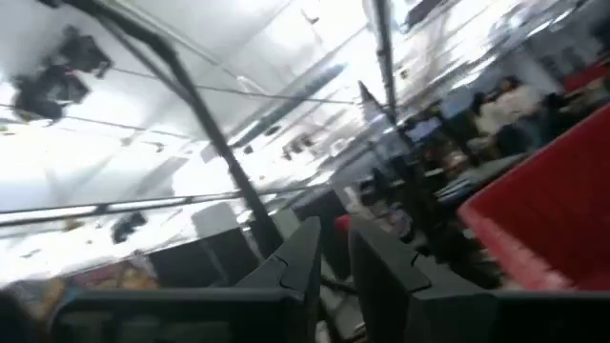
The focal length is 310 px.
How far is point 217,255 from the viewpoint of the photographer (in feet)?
10.371

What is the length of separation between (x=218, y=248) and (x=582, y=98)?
514.6 cm

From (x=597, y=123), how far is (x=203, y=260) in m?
2.984

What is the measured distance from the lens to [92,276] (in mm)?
1995

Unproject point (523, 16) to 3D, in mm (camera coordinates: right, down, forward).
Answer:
(3428, -2466, 4819)

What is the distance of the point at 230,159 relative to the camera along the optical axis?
873 millimetres

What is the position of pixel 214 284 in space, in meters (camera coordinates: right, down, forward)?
(-0.840, 1.026, 2.851)

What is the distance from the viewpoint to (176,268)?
103.17 inches

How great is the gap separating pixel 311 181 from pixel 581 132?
4567 millimetres

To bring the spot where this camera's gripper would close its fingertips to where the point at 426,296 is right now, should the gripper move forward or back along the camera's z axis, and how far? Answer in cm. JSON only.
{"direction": "back", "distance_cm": 5.4}

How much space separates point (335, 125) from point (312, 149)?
541 millimetres

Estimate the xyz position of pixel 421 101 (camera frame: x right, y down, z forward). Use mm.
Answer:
(2017, -1252, 5374)

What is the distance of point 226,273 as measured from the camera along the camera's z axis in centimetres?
307.4

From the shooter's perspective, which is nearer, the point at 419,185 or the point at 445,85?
the point at 419,185

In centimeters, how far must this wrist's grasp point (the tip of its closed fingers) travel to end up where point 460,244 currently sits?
68.5

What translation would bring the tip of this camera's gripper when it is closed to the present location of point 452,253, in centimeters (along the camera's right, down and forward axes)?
(31.9, 16.3, 58.5)

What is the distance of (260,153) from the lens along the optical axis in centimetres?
500.8

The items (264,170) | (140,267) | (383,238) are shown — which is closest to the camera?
(383,238)

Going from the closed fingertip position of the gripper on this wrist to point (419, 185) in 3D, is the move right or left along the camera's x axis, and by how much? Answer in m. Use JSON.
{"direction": "right", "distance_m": 0.216}

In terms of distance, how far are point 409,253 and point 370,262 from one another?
11mm

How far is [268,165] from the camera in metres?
5.036

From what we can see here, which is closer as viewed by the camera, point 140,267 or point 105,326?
point 105,326

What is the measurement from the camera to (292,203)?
488.8 centimetres

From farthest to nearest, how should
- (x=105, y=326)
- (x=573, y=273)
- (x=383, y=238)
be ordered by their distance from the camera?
(x=573, y=273) → (x=383, y=238) → (x=105, y=326)

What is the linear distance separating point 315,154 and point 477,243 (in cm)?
444.5

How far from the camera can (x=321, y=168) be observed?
5062 millimetres
